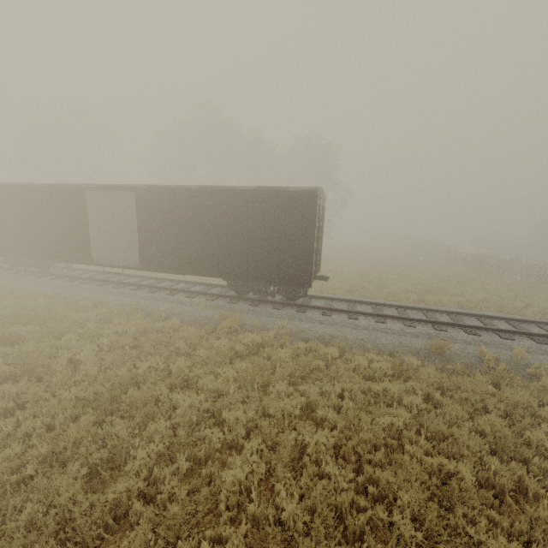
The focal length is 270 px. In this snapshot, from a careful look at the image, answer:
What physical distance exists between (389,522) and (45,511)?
4860 millimetres

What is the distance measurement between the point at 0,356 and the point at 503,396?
13.2 m

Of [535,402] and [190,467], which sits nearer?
[190,467]

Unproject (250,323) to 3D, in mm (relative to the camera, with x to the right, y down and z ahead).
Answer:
(-901, 1884, 10484)

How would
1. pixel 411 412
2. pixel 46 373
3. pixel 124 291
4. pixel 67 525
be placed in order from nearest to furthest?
1. pixel 67 525
2. pixel 411 412
3. pixel 46 373
4. pixel 124 291

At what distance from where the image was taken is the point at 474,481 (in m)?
4.81

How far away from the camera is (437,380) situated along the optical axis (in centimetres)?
759

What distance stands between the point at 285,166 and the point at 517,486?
3406 cm

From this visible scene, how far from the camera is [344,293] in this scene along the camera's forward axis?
15.2 meters

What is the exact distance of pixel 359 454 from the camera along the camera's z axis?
17.6 ft

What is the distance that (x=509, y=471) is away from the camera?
476 centimetres

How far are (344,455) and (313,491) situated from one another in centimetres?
117

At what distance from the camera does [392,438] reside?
5852 millimetres

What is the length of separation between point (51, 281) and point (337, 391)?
15594 millimetres

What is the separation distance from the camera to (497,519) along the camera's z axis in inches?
167

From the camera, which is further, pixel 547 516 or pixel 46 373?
pixel 46 373

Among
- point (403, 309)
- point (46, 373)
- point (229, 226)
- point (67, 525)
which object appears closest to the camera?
point (67, 525)

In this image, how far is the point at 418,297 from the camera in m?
15.4

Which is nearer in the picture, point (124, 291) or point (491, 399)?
point (491, 399)

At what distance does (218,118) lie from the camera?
1323 inches

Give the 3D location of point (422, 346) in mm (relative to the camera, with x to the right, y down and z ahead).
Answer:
(4918, 2395, 9070)

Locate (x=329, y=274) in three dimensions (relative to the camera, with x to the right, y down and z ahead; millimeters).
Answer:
(4034, 31, 20016)
